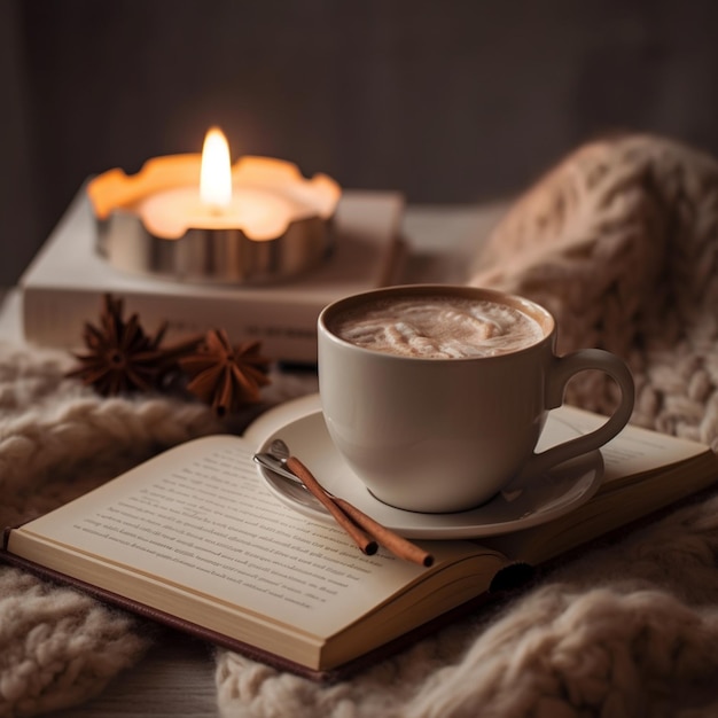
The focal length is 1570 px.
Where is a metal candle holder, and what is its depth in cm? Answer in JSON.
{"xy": [216, 236], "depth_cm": 73.0}
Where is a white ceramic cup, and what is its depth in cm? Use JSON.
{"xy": [453, 408], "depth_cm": 51.8}
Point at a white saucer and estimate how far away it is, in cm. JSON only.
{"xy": [423, 525], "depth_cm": 53.6}
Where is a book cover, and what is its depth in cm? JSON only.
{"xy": [212, 305], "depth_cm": 73.4}
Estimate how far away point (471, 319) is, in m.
0.56
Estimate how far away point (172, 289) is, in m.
0.74
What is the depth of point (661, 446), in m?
0.59
